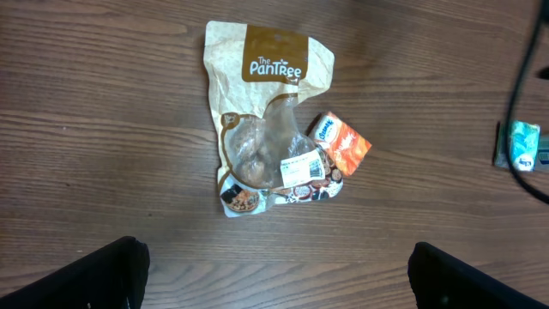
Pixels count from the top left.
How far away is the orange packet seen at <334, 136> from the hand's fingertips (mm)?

268 millimetres

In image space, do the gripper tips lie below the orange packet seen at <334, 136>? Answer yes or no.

Yes

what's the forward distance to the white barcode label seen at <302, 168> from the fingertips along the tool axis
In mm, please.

200 millimetres

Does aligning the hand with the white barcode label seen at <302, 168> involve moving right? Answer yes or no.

Yes

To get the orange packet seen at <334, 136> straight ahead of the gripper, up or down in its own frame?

Down

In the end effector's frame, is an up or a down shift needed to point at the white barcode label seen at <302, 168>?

Down

